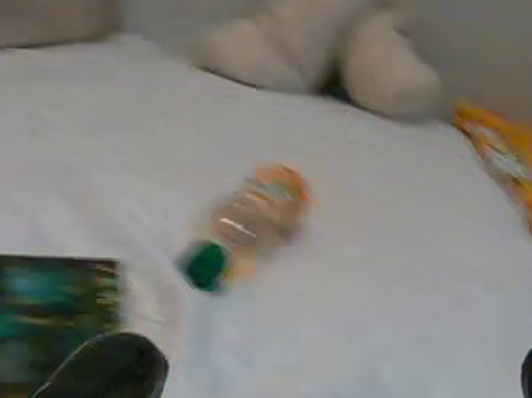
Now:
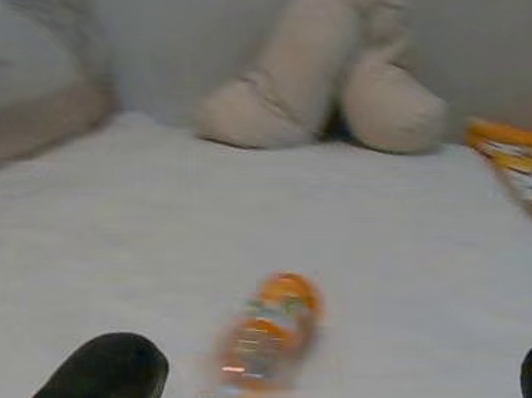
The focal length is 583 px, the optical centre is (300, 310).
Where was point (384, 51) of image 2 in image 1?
[390, 15]
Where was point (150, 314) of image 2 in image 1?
[149, 184]
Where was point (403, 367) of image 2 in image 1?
[374, 261]
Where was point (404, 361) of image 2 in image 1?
[376, 258]
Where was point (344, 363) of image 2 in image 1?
[324, 249]
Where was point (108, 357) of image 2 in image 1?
on the gripper
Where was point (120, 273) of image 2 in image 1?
[121, 150]
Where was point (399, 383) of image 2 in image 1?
[369, 270]
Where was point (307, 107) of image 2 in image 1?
[309, 56]
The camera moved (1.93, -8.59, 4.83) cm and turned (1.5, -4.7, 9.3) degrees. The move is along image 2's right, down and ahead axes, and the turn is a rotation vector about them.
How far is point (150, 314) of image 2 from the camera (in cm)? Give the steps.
In image 1: (149, 184)
Lens distortion: small
Corrected for the turn = (149, 184) rotated by (-1.5, 4.7, -9.3) degrees = (183, 224)
Shift in y = 224 - 314 = -90 px
Pixels from centre = 224 - 310 = -86 px
Depth = (focal length * move down - pixels from centre * move ahead) / shift = (583 * (-8.59) - (-86) * 4.83) / (-90) = (-5007.97 - (-415.38)) / (-90) = -4592.59 / (-90) = 51.0 cm
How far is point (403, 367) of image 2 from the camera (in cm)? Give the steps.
In image 1: (374, 261)
Lens distortion: small
Corrected for the turn = (374, 261) rotated by (-1.5, 4.7, -9.3) degrees = (415, 260)
Shift in y = 260 - 367 = -107 px
Pixels from centre = 260 - 310 = -50 px
Depth = (focal length * move down - pixels from centre * move ahead) / shift = (583 * (-8.59) - (-50) * 4.83) / (-107) = (-5007.97 - (-241.5)) / (-107) = -4766.47 / (-107) = 44.5 cm
